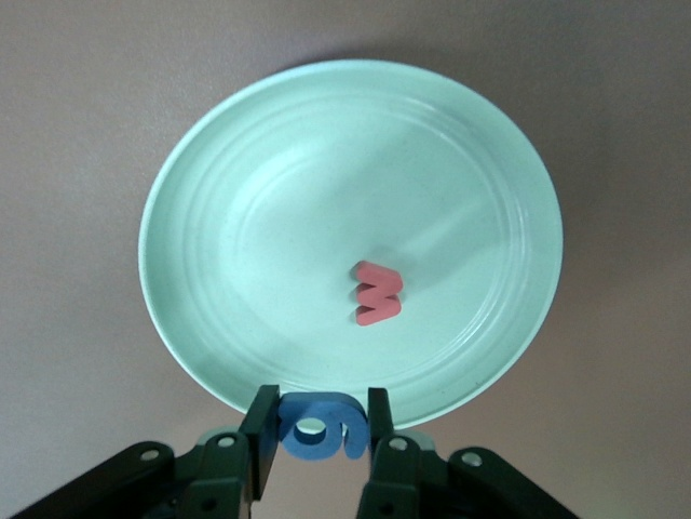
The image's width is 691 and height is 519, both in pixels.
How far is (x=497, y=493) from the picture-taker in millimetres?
96

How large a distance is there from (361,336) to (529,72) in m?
0.16

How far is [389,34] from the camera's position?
17.6 cm

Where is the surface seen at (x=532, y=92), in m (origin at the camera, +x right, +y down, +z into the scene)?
(0.084, -0.078, 0.190)

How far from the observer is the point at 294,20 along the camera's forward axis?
6.77 inches

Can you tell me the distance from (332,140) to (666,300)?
0.22m

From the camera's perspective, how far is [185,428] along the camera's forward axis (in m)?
0.27

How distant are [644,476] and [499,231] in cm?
26.5

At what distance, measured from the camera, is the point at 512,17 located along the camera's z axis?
17.6cm

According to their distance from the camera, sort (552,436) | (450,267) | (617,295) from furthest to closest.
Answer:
(552,436)
(617,295)
(450,267)

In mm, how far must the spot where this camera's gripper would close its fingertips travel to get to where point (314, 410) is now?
21

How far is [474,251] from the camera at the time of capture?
0.21 meters

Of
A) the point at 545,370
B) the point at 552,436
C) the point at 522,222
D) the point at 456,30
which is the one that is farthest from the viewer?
the point at 552,436

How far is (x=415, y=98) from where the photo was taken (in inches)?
6.77

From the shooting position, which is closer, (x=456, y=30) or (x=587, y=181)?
(x=456, y=30)

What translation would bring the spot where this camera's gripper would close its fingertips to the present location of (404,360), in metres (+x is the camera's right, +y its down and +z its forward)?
(0.043, -0.006, 0.082)

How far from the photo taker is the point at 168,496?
0.11m

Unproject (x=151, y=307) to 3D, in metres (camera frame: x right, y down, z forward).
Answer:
(-0.094, 0.021, 0.199)

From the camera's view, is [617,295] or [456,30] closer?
[456,30]

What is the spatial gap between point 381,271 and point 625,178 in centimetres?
13.3

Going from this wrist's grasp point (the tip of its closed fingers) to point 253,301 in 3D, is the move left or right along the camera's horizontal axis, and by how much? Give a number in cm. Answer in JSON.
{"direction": "left", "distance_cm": 4.1}

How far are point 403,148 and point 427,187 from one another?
0.02 m

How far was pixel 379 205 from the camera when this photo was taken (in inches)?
8.01

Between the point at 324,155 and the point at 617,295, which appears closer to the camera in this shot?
the point at 324,155

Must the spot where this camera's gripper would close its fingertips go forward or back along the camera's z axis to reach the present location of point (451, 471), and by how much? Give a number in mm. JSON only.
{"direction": "back", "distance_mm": 56}

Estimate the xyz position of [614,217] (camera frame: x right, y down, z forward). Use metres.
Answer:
(0.141, -0.024, 0.220)

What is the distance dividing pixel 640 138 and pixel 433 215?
10.7 centimetres
